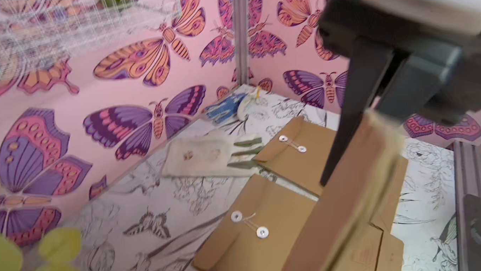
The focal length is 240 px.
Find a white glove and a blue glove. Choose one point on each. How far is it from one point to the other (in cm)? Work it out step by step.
White glove: pixel (204, 154), depth ≈ 63.5 cm
Blue glove: pixel (227, 111), depth ≈ 77.5 cm
Gap across the image ≈ 13.4 cm
Depth gap = 77.5 - 63.5 = 14.0 cm
Total distance = √(gap across the image² + depth gap²) = √(13.4² + 14.0²) = 19.4 cm
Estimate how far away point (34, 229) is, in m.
0.469
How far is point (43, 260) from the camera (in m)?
0.222
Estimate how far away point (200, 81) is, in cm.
76.3
